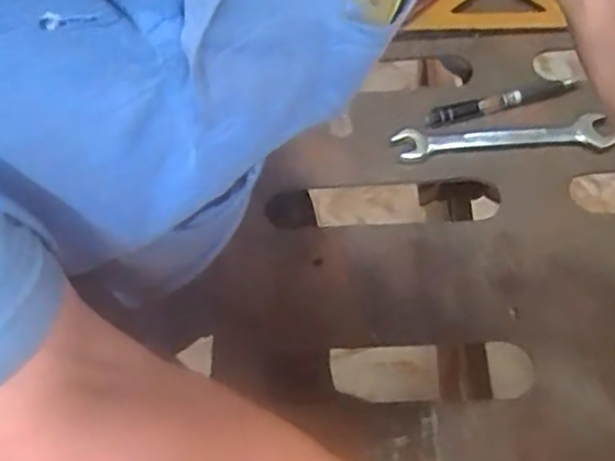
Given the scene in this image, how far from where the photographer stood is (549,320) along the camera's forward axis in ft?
1.673

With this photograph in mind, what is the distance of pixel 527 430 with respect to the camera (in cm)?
47.2

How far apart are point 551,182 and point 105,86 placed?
42.7cm

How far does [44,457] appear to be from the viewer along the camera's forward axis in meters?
0.255

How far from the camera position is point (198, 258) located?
1.696 ft

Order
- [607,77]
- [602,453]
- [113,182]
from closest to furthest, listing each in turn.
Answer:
[113,182]
[607,77]
[602,453]

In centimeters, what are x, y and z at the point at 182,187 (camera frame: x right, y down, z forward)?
(-5.7, -1.9, 31.8)

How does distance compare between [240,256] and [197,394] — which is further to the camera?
[240,256]

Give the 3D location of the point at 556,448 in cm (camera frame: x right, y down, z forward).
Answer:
(16.3, 14.3, 46.5)

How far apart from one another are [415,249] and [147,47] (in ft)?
1.121

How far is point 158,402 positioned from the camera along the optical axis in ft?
0.948

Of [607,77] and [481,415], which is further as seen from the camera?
[481,415]

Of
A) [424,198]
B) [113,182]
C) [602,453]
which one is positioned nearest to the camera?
[113,182]

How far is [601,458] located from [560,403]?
4.1cm

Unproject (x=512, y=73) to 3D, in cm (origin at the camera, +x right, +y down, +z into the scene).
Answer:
(18.8, -14.5, 64.7)

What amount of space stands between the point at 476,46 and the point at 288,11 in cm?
42.2

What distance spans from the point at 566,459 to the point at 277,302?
0.230m

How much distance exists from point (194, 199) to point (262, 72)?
2.82 inches

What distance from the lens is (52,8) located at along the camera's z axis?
0.704 feet

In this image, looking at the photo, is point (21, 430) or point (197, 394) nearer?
point (21, 430)

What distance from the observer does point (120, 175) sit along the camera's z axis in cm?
28.5

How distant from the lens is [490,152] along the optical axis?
1.935 feet

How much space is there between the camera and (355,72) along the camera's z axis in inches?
13.64
